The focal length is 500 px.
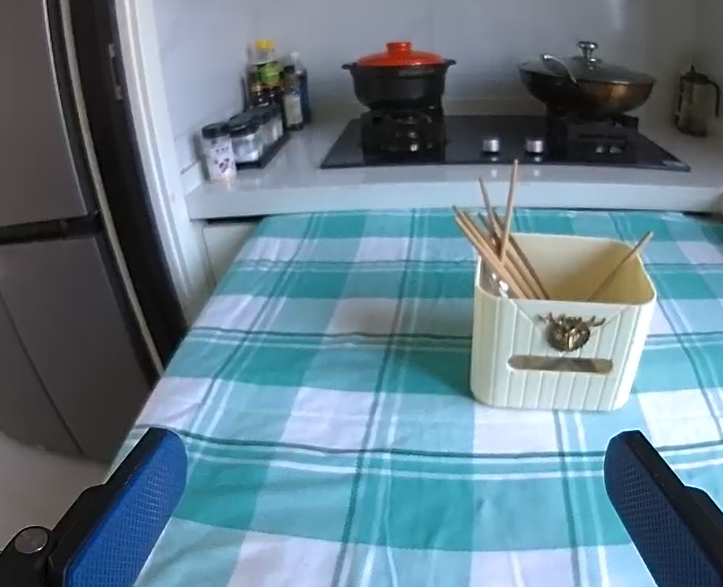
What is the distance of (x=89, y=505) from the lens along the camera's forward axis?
8.2 centimetres

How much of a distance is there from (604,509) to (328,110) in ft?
4.13

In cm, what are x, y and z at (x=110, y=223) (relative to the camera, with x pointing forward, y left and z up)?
(87.7, 49.1, 13.5)

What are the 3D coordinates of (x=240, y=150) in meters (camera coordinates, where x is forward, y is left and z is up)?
(0.966, 0.249, 0.289)

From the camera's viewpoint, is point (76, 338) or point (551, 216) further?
point (76, 338)

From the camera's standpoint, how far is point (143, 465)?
0.10 m

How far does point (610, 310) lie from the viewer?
1.229ft

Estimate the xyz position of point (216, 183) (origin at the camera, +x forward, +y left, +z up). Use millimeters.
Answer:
(935, 286, 214)

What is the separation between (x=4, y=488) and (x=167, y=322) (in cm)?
103.7

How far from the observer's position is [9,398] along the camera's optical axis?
4.155 feet

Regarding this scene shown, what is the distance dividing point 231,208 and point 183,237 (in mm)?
108

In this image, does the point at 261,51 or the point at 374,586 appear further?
the point at 261,51

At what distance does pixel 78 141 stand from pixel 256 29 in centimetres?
67.4

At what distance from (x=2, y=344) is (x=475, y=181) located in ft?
4.25

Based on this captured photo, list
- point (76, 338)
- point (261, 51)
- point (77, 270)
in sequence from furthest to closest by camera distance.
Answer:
point (261, 51), point (76, 338), point (77, 270)

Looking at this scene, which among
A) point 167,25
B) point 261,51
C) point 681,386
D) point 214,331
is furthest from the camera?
point 261,51

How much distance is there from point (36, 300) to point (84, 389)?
0.896 ft

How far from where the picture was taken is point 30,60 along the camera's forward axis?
716mm

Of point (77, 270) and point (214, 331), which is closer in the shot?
point (214, 331)

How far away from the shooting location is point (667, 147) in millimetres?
972

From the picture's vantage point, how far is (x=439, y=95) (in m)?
1.04

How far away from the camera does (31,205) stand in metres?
0.88

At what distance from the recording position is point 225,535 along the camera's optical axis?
1.190 feet
